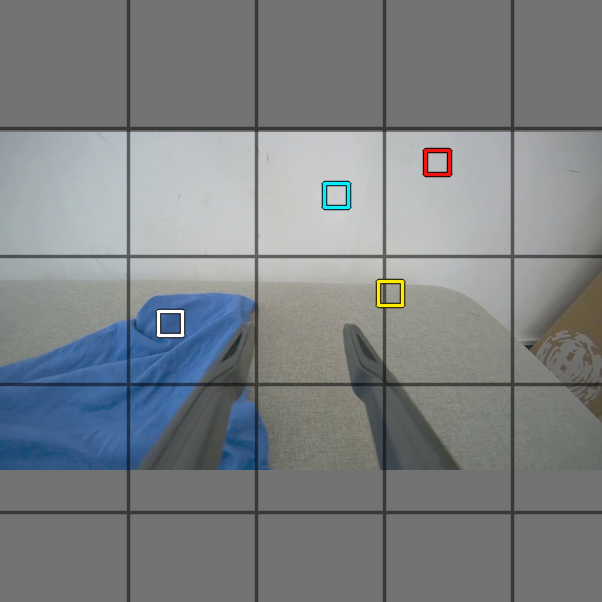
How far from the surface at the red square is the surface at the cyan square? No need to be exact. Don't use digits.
Eight inches.
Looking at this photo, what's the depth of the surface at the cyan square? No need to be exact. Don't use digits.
Nineteen inches.
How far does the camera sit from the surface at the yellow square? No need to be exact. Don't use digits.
Seventeen inches.
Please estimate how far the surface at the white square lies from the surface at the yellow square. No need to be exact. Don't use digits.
Fourteen inches.
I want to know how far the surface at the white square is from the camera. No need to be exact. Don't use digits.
Eleven inches.
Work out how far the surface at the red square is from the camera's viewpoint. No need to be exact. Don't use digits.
Seventeen inches.
